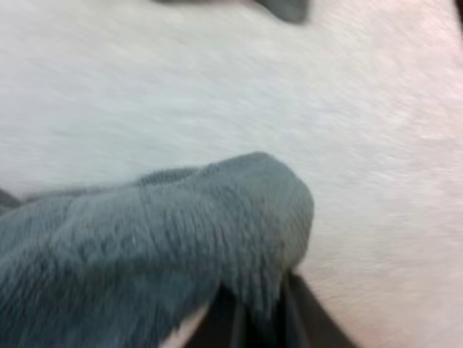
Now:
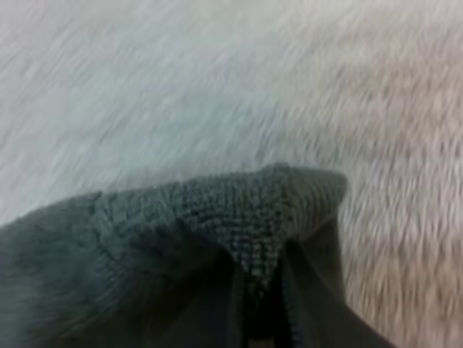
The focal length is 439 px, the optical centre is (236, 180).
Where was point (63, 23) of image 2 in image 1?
[73, 62]
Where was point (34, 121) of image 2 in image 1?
[51, 100]
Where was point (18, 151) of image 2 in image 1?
[41, 111]
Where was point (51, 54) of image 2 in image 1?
[65, 73]
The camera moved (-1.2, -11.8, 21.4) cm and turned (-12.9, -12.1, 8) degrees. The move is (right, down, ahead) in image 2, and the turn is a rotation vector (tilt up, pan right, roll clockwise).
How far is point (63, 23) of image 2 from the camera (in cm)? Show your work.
In image 1: (73, 62)
Lens distortion: small
With the camera's turn undone = (73, 62) rotated by (12.9, 12.1, -8) degrees = (141, -23)
Shift in x = 141 − 63 = 78 px
Pixels from centre = 141 − 236 = -95 px
Depth = (focal length × move right − pixels from centre × move ahead) / shift = (439 × (-1.2) − (-95) × 21.4) / 78 = (-526.8 − (-2033)) / 78 = 1506.2 / 78 = 19.3 cm
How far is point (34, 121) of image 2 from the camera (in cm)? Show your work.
In image 1: (51, 100)
Lens distortion: small
With the camera's turn undone = (51, 100) rotated by (12.9, 12.1, -8) degrees = (129, 22)
Shift in y = 22 − 121 = -99 px
Pixels from centre = 22 − 180 = -158 px
Depth = (focal length × move down − pixels from centre × move ahead) / shift = (439 × (-11.8) − (-158) × 21.4) / (-99) = (-5180.2 − (-3381.2)) / (-99) = -1799 / (-99) = 18.2 cm
